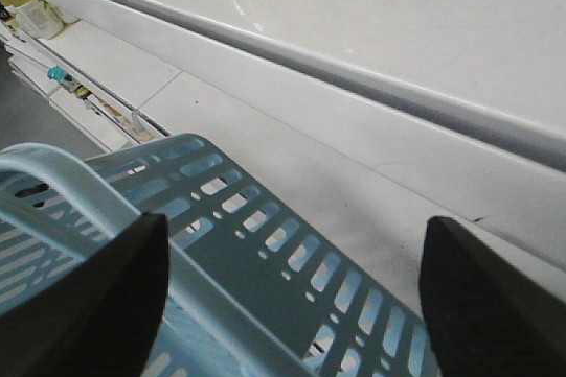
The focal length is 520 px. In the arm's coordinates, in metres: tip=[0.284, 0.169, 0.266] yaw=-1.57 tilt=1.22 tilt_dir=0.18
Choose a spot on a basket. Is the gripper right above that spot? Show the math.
Basket: pixel (270, 309)
Spot straight below the gripper: (316, 271)
Offset right in the picture ≈ -0.062 m
Offset up in the picture ≈ 0.046 m (measured parallel to the ground, though from here the point appears below the landing spot)
Picture right, in the arm's axes = (cos(yaw), sin(yaw)) = (cos(-1.57), sin(-1.57)) = (0.001, -1.000)
Picture up, in the arm's axes = (-sin(yaw), cos(yaw)) = (1.000, 0.001)
Move = offset right × picture right + offset up × picture up = -0.062 × (0.001, -1.000) + 0.046 × (1.000, 0.001) = (0.046, 0.062) m
Goal = tip + move = (0.284, 0.169) + (0.046, 0.062) = (0.330, 0.231) m
Distance to move = √(0.046² + 0.062²) = 0.077 m
Lined up (within 0.02 m)? 0.077 ≥ 0.02, so no
